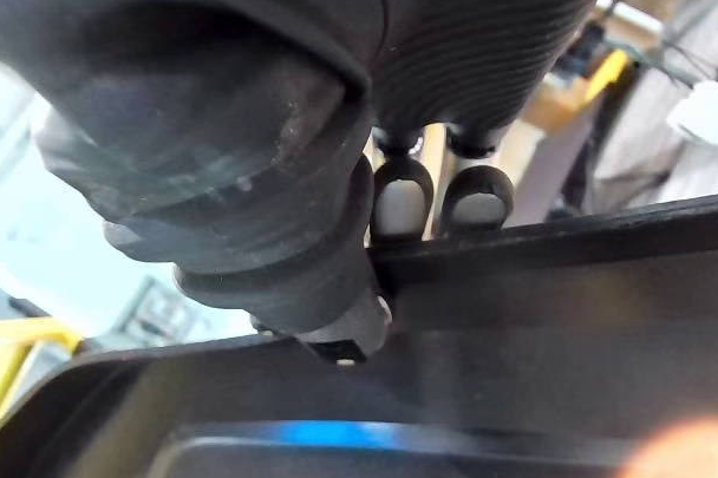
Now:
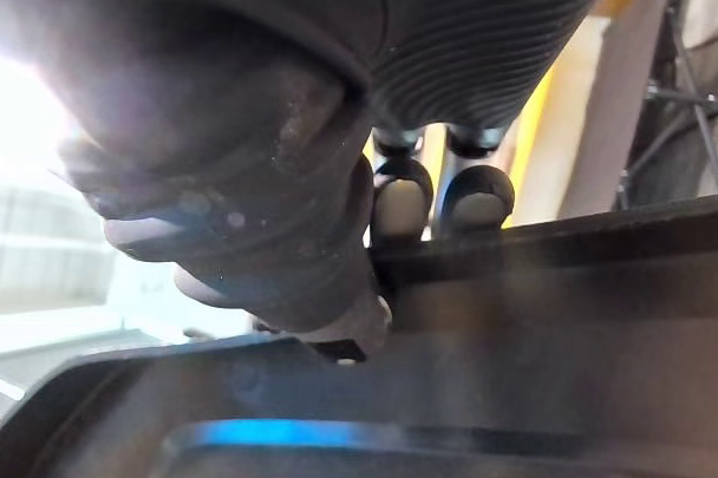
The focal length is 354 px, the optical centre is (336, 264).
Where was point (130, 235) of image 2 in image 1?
on the gripper
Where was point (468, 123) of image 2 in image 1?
on the gripper
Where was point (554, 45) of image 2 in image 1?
on the gripper
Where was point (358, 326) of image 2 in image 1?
on the gripper
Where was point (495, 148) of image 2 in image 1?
on the gripper
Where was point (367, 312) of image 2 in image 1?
on the gripper
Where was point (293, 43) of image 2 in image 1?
on the gripper
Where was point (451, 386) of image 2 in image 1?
moved
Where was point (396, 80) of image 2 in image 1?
on the gripper
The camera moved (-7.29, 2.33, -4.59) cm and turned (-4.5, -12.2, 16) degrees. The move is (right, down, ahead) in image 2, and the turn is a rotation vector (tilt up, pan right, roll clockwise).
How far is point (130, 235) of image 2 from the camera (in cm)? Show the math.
Same point in image 1: it moves with the camera, so can't triangulate
Depth by eye ≈ 6.1 cm
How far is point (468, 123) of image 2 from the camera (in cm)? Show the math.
Same point in image 1: it moves with the camera, so can't triangulate
Depth by eye ≈ 9.1 cm
